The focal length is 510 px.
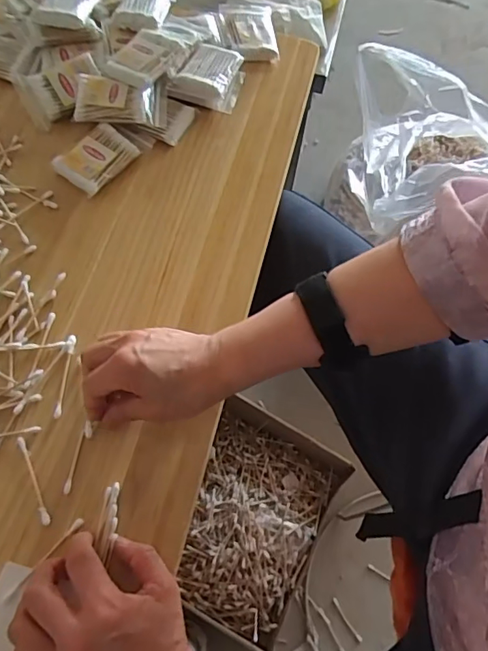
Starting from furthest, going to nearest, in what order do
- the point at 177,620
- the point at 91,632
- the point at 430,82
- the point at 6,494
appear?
the point at 430,82, the point at 6,494, the point at 177,620, the point at 91,632

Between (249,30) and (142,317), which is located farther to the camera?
(249,30)

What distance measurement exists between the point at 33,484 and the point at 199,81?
43.3cm

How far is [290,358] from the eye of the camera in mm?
366

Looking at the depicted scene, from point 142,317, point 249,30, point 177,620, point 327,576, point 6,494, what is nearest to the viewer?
point 177,620

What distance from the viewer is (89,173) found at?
1.685 feet

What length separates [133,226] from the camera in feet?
1.68

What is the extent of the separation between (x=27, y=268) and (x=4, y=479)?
19.2cm

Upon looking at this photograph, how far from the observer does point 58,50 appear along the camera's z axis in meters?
0.58

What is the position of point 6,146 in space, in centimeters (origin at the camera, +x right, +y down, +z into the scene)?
(-24.8, -18.7, 53.4)

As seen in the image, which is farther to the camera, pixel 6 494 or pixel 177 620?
pixel 6 494

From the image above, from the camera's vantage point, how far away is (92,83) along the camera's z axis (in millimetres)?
544

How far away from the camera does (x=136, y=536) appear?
39.2cm

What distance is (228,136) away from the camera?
573 millimetres

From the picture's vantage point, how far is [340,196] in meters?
0.99

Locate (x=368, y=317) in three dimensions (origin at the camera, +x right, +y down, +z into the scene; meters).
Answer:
(0.084, -0.006, 0.348)

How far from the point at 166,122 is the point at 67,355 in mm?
274

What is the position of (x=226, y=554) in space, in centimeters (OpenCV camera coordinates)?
(-2.8, 35.4, 79.1)

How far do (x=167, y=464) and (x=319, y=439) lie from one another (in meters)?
0.48

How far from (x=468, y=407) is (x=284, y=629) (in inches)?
22.64

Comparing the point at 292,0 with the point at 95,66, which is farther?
the point at 292,0

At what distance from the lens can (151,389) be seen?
37.6cm

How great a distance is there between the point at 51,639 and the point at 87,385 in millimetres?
168
